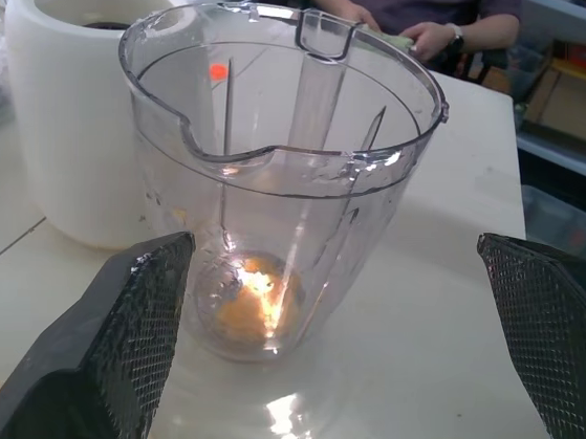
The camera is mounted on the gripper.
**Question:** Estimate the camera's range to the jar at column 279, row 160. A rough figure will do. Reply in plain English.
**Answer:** 12 cm.

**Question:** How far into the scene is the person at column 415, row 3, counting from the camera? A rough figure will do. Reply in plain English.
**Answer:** 96 cm or so.

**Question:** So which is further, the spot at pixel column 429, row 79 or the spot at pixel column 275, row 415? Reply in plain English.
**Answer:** the spot at pixel column 275, row 415

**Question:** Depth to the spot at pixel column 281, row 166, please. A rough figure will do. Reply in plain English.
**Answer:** About 12 cm from the camera.

